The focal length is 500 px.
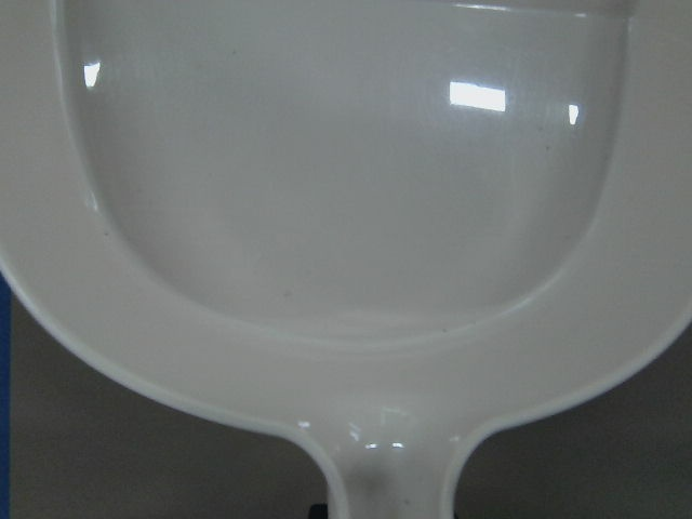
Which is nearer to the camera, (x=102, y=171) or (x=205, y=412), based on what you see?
(x=205, y=412)

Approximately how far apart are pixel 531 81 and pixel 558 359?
10.9 centimetres

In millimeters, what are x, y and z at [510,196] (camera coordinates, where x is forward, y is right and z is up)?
(196, 64, 26)

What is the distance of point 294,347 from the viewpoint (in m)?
0.174

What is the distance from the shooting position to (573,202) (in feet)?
0.632

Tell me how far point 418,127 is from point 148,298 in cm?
11.8

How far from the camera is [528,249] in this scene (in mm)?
192

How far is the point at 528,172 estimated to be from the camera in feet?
0.645

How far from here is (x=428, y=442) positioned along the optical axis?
0.459 ft

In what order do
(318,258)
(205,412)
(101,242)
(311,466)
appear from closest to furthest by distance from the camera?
(205,412) < (101,242) < (318,258) < (311,466)

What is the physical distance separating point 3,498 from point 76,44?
0.196 m

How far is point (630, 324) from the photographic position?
0.496 feet

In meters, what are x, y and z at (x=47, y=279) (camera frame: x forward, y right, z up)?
(0.139, -0.083, -0.005)

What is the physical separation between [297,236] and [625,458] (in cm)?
20.3

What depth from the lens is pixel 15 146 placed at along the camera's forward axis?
15.4cm

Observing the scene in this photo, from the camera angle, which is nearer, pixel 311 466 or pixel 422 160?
pixel 422 160

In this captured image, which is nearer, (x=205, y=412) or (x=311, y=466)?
(x=205, y=412)

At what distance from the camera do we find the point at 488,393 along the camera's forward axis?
5.85 inches

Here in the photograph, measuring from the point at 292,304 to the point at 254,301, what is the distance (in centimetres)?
1.4

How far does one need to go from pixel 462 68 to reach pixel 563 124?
0.046 metres

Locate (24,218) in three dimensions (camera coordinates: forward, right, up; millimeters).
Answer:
(145, -93, 13)

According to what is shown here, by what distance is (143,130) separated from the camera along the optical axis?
7.30 inches

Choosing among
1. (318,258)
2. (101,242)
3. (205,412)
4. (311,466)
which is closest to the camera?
(205,412)
